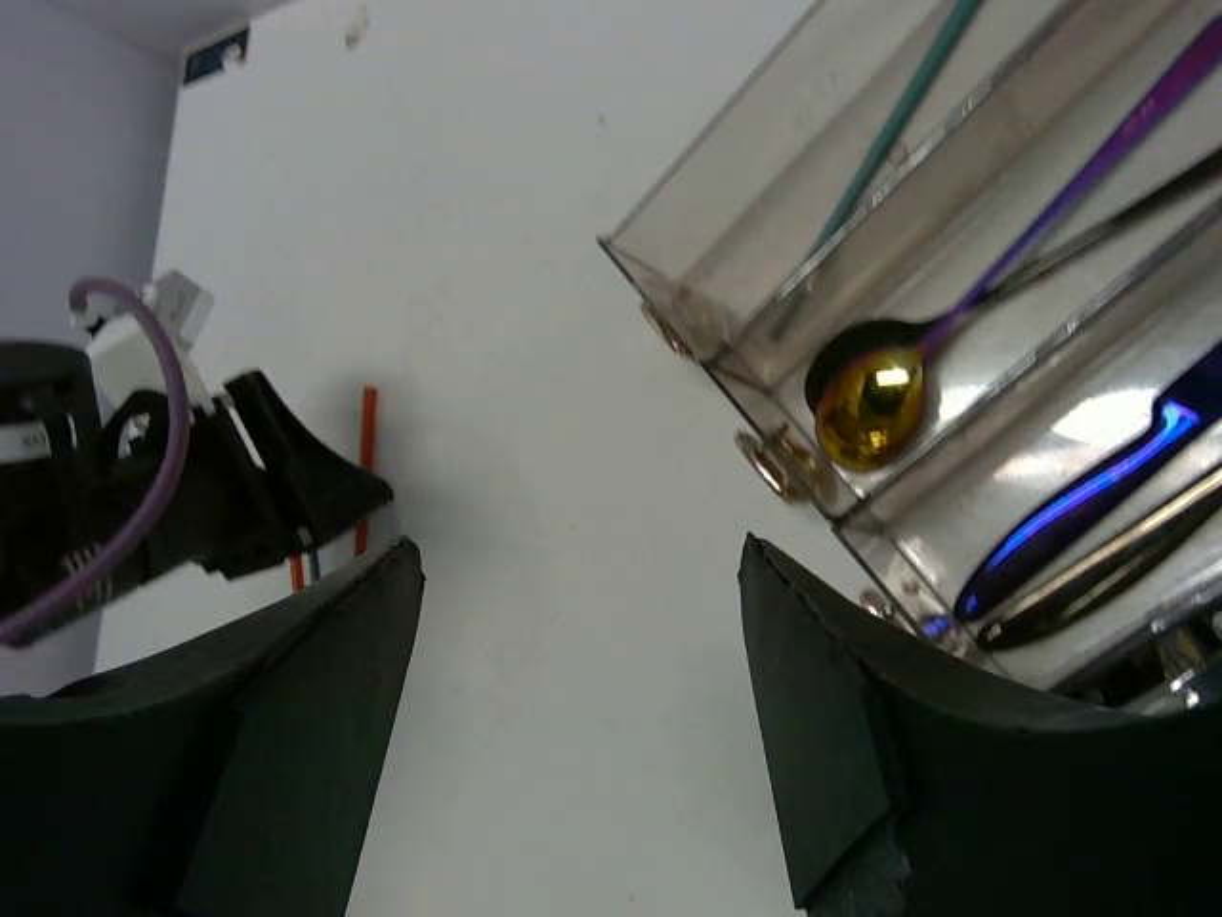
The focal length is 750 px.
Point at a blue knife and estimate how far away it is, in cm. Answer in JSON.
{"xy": [1186, 409], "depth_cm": 25.4}
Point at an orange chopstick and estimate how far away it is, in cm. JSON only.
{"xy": [371, 392], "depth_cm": 49.6}
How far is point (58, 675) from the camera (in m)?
0.685
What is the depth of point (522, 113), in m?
0.448
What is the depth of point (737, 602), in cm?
33.9
